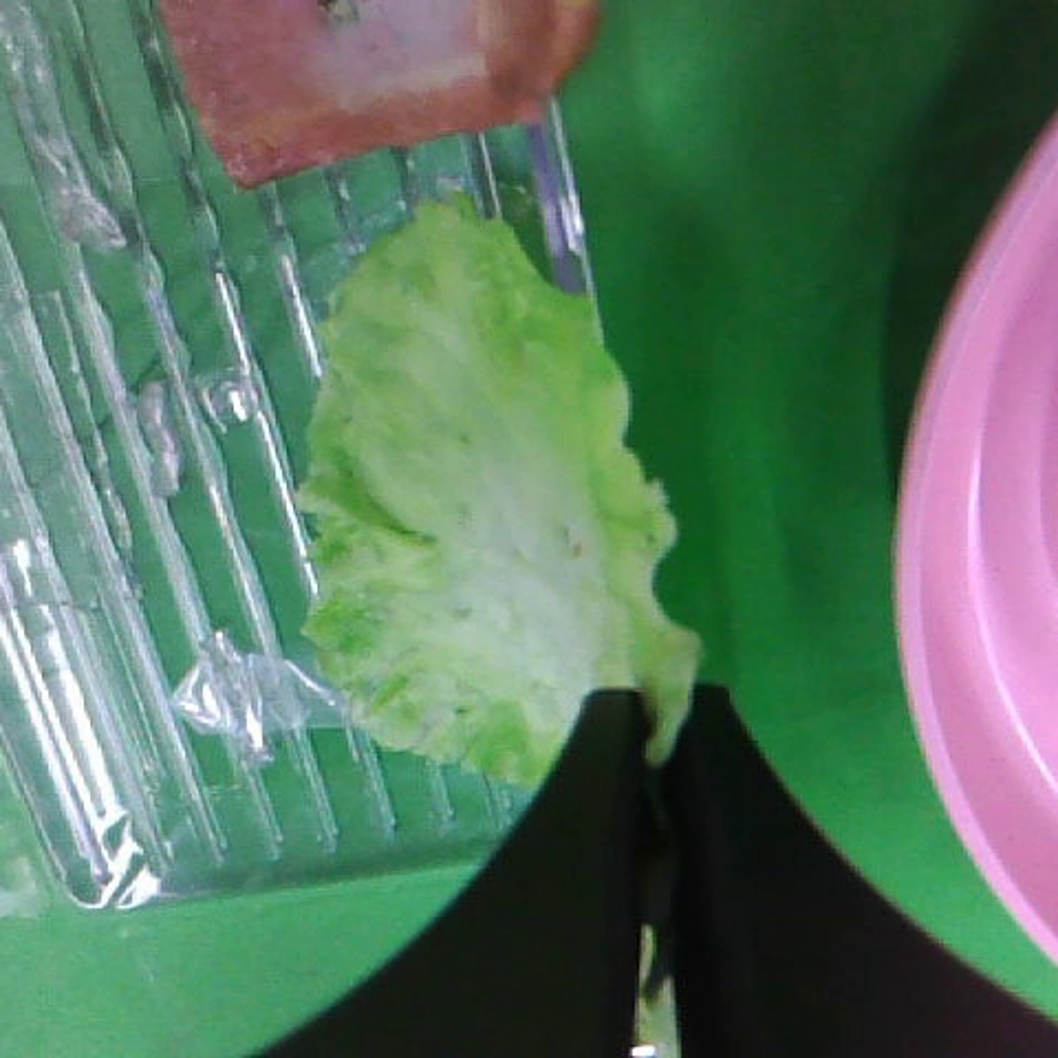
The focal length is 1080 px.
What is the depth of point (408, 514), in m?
0.17
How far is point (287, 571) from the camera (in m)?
0.19
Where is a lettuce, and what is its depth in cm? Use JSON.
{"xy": [466, 508], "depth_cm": 16.3}
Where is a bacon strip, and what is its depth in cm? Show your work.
Location: (369, 67)
Opposite edges: (188, 93), (552, 93)
Size in pixels = 552 - 188 = 364 px
True size ≈ 5.3 cm
Depth = focal length × true size / size in pixels = 1080 × 5.3 / 364 = 15.7 cm
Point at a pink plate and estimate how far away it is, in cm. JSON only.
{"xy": [1006, 730], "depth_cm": 17.7}
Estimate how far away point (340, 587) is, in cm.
18.2
